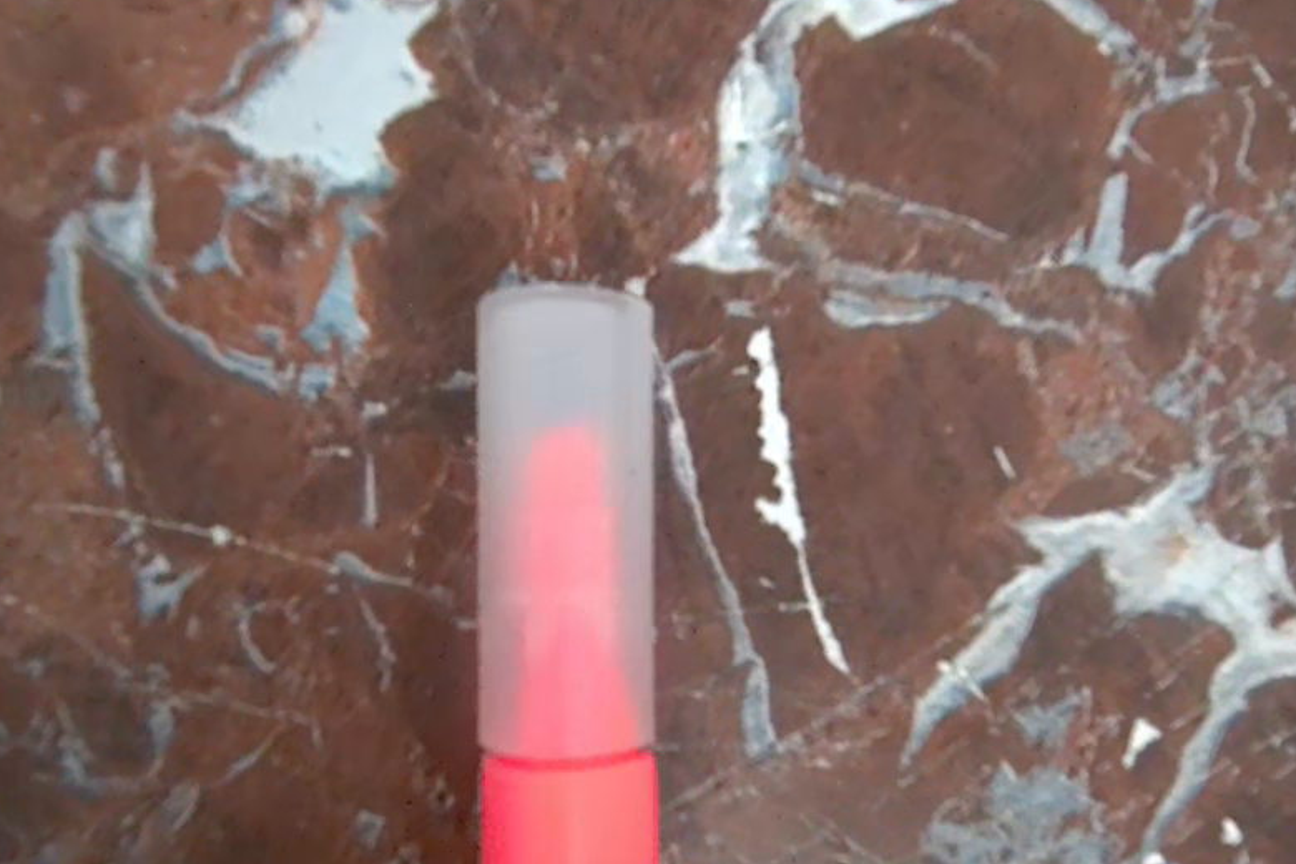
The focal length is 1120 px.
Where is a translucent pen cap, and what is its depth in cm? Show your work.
Position in the image: (557, 344)
Opposite edges: (479, 524), (650, 524)
Size in pixels = 650 − 479 = 171 px
Actual size ≈ 1.4 cm
Distance = focal length × actual size / size in pixels = 1120 × 1.4 / 171 = 9.2 cm
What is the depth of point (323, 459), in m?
0.100
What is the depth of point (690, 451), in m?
0.106
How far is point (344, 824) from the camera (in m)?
0.099
